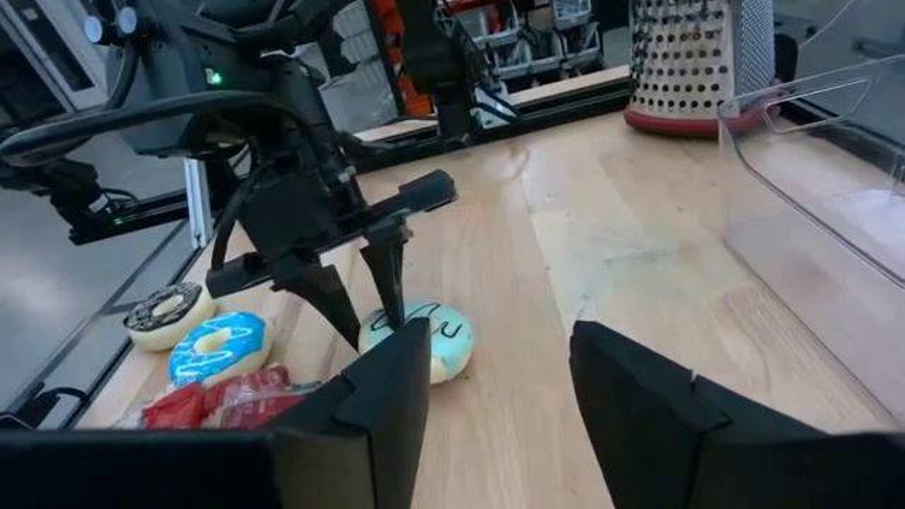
The estimated width of the donut at <221, 352> is 3.2in.
